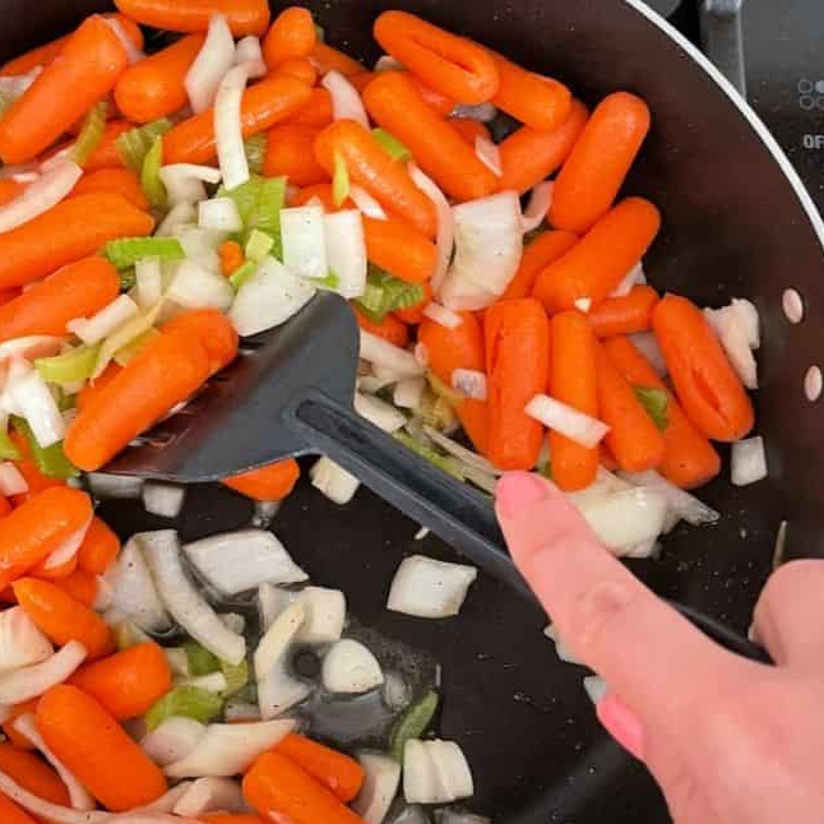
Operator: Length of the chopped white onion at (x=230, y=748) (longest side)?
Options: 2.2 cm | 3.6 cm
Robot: 3.6 cm
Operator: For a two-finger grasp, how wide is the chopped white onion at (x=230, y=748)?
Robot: 1.5 cm
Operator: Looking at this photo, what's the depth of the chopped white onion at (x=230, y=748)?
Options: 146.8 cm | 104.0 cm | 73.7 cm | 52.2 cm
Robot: 52.2 cm
